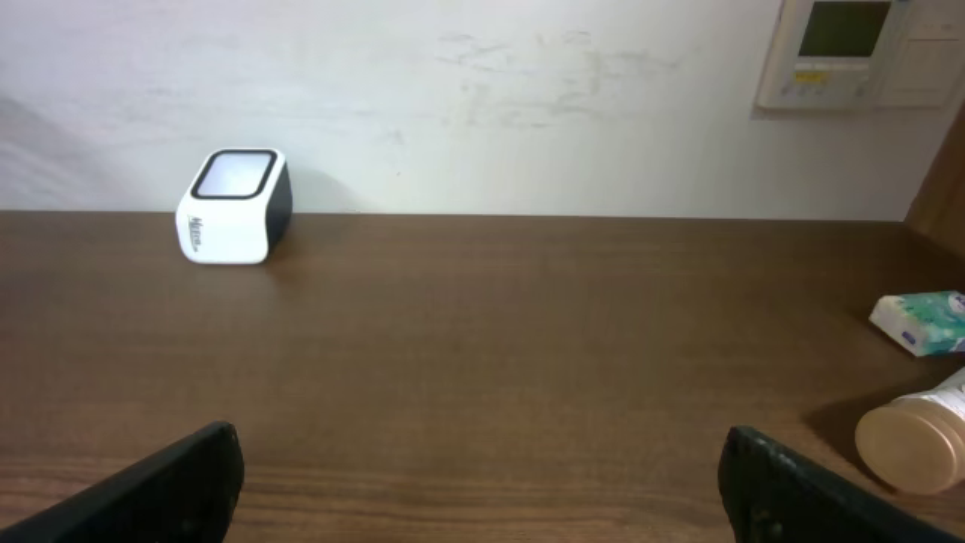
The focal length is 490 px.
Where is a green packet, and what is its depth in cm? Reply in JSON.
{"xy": [920, 319], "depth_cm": 38.8}
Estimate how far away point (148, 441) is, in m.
0.307
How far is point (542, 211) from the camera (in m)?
0.628
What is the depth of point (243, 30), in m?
0.524
